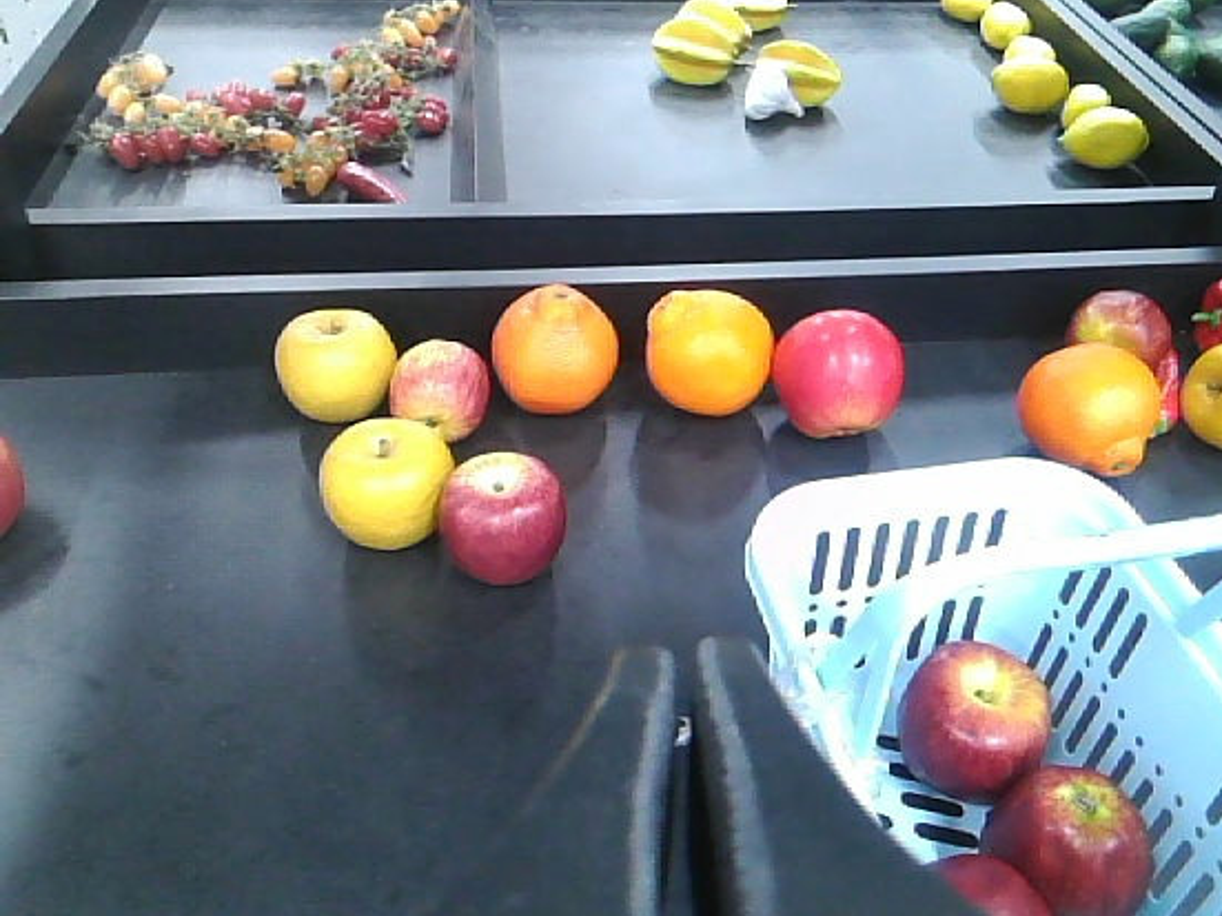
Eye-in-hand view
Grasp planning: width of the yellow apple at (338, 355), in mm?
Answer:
Approximately 78 mm.
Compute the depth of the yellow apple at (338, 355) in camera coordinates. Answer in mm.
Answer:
Its depth is about 747 mm.
